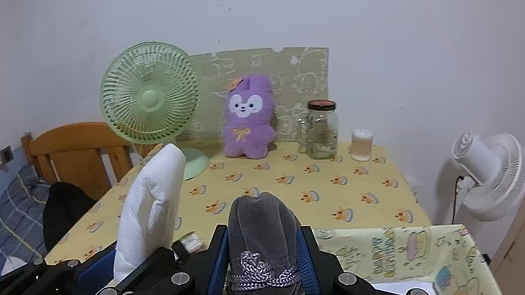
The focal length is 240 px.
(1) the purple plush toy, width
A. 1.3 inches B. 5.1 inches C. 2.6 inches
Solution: B
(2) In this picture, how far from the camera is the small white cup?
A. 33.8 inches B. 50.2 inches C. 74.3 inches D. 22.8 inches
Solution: D
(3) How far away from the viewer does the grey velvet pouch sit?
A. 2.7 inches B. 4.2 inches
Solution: B
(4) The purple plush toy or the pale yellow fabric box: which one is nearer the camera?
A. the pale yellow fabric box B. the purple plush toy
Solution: A
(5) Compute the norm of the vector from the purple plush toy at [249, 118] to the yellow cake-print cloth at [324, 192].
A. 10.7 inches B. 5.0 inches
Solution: A
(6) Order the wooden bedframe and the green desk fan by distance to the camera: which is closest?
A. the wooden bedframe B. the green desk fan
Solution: B
